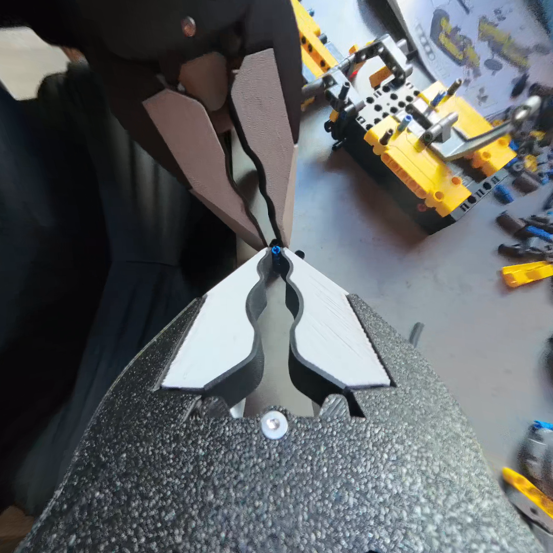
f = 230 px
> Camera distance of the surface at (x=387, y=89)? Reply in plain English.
The surface at (x=387, y=89) is at a depth of 16.8 centimeters.
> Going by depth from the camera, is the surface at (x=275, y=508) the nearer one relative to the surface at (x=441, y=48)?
yes
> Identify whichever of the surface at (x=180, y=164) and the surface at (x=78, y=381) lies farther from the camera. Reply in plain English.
Seen from the camera, of the surface at (x=180, y=164) and the surface at (x=78, y=381) the further one is the surface at (x=78, y=381).
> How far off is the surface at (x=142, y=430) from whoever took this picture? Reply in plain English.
The surface at (x=142, y=430) has a depth from the camera of 5.4 centimeters.
